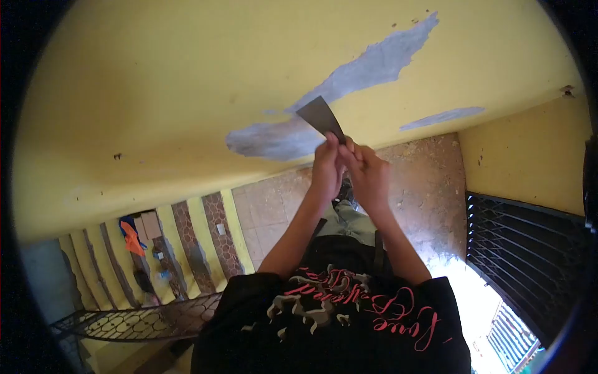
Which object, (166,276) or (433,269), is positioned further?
(433,269)

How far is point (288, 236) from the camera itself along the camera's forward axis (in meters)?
0.362

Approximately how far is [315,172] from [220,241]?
1961 mm

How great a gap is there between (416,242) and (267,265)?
70.91 inches

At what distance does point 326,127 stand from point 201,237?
193.1cm

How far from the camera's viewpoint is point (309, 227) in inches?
14.26

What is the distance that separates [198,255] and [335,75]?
2.133 m

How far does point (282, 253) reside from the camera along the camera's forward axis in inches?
14.54

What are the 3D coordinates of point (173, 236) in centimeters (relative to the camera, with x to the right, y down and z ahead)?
(-140.7, 56.2, 161.7)

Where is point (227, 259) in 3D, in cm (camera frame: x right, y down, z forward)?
(-87.1, 83.8, 187.2)

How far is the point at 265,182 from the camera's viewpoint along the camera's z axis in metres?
1.987

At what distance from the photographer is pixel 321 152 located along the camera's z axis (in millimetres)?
323

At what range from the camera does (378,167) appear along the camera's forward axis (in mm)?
298

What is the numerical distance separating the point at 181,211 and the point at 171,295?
103.7cm

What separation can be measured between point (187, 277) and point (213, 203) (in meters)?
0.941

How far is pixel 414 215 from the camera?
5.572ft

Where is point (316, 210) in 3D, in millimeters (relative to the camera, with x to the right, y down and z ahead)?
(19, 49, 347)

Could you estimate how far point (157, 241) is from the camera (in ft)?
4.964

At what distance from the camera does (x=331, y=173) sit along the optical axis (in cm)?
31.6
